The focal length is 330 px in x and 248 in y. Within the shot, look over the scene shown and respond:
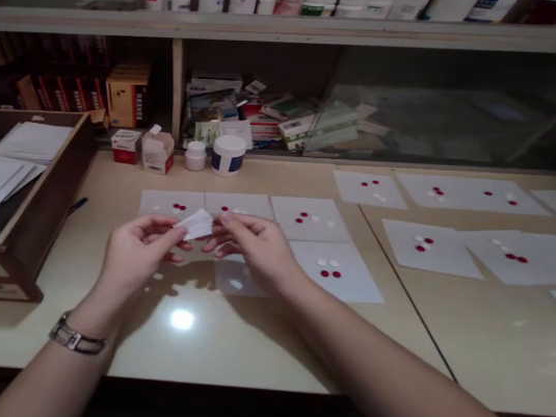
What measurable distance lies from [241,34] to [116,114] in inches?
13.41

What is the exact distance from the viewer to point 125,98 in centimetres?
54.7

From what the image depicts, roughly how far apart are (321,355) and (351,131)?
0.475m

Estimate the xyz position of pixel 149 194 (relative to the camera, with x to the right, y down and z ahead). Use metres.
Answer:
(-0.201, -0.024, 0.508)

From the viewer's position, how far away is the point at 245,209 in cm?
53.3

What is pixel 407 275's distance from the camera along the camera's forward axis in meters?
0.525

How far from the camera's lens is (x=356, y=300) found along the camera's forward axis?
1.581ft

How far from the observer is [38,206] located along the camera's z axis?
1.088 feet

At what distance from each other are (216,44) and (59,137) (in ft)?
1.649

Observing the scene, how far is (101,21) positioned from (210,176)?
362mm

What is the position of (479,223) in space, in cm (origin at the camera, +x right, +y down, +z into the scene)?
(29.0, 1.7, 63.3)

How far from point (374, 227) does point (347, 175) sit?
0.442 ft

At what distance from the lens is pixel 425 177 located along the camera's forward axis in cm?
69.3

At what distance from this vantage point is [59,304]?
0.364 metres

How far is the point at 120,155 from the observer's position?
525mm

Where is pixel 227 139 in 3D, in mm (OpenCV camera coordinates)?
(-76, -143, 521)

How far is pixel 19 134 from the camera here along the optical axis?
424 mm
